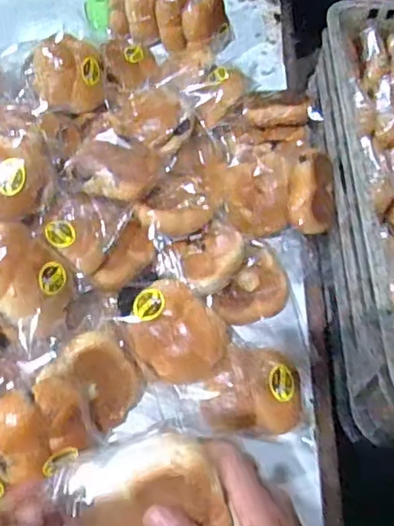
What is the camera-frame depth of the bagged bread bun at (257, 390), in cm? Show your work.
Opposite edges: (199, 406), (303, 406)
True size across the view ≈ 12.1 cm
Size in the image = 303 - 199 = 104 px
Focal length ≈ 560 px
Distance = focal length · true size / size in the image = 560 · 12.1 / 104 = 65.2 cm
